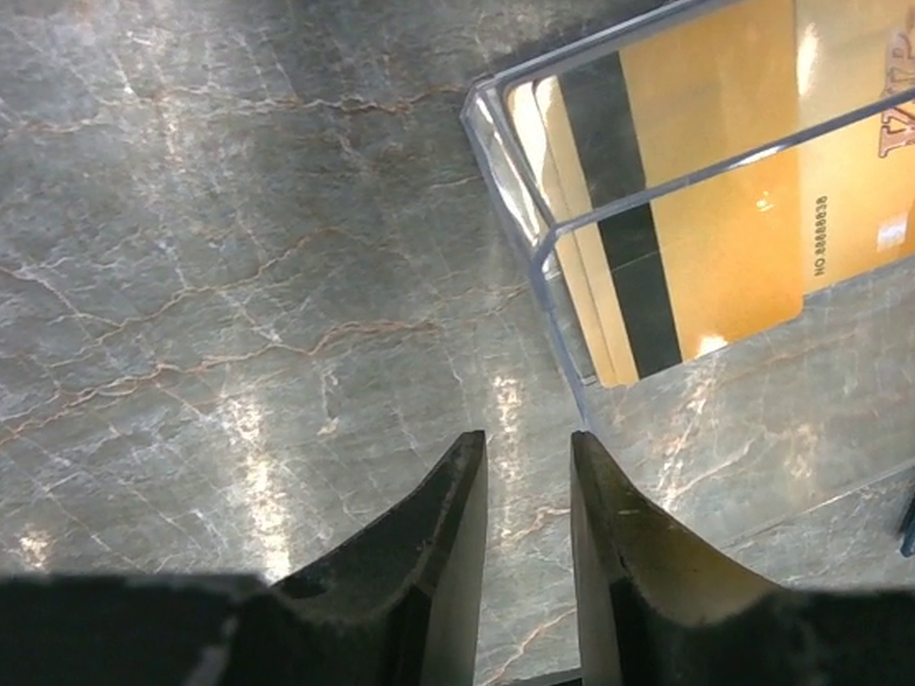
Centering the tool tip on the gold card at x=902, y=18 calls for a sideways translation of 3 inches to the right.
